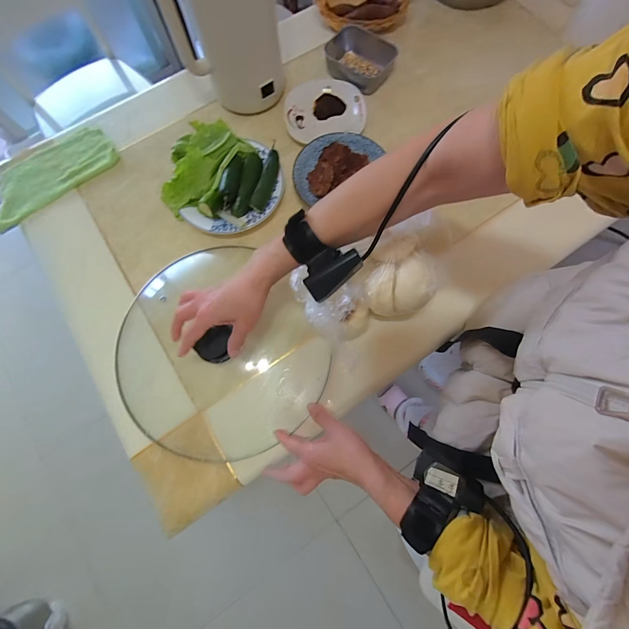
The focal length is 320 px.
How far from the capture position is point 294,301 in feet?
1.710

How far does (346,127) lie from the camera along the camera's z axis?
630 millimetres

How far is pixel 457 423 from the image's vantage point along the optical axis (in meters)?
0.407

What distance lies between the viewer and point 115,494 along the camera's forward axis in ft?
4.287

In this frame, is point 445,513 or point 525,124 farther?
point 445,513

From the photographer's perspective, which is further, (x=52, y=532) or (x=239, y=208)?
(x=52, y=532)

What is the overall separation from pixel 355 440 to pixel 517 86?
0.356 meters

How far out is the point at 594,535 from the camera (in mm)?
165

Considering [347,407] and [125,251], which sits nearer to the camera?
[347,407]

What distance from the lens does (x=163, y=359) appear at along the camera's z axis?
52.9 centimetres

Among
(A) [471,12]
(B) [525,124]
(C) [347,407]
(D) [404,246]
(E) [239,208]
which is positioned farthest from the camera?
(A) [471,12]

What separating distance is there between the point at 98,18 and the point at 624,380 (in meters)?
1.798

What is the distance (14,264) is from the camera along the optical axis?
129.2 centimetres

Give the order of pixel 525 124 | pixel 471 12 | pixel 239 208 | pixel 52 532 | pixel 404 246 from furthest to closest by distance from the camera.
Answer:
pixel 52 532 > pixel 471 12 > pixel 239 208 > pixel 404 246 > pixel 525 124

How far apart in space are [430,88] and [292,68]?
0.946ft

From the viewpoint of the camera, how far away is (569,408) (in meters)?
0.184

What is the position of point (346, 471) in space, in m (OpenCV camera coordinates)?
(0.037, 0.182, 0.366)

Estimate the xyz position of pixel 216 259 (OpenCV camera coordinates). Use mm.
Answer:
(-171, -96, 550)

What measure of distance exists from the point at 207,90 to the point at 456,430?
0.778m

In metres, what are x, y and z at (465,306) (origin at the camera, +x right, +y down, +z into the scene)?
(0.254, -0.014, 0.529)

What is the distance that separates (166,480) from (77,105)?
129.6cm

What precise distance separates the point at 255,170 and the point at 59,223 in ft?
1.223

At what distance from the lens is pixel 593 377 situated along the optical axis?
18.1cm
